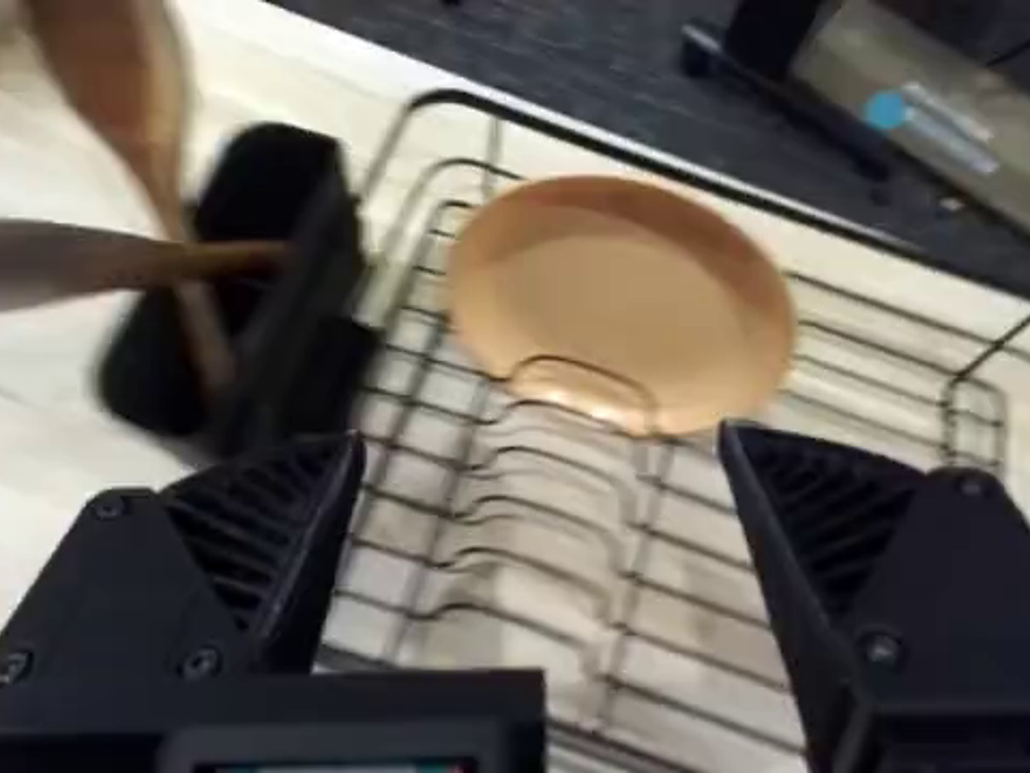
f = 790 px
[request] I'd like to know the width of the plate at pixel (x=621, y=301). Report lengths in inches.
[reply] It's about 7in across.
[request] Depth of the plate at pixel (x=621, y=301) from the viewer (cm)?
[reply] Roughly 41cm.
